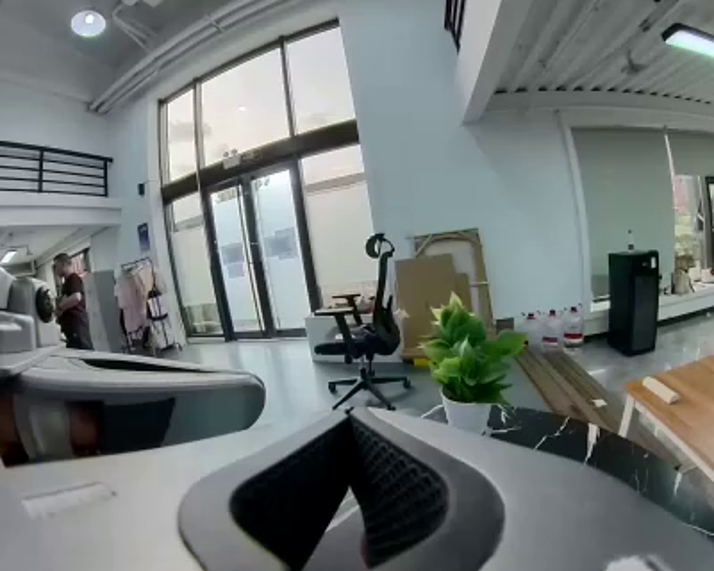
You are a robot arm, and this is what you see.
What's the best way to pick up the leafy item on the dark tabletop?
Hold it by the pot, gently
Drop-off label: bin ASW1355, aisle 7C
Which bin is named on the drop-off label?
The label names bin ASW1355.
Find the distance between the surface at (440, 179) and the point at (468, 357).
2.62m
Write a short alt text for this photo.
A bright, high-ceilinged room with an office chair near tall glass doors and a potted plant in front.
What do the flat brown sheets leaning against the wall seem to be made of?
Cardboard
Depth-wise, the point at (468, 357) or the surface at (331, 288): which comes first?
the point at (468, 357)
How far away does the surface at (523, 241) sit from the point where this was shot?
2.57m
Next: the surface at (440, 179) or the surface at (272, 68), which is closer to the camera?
the surface at (440, 179)
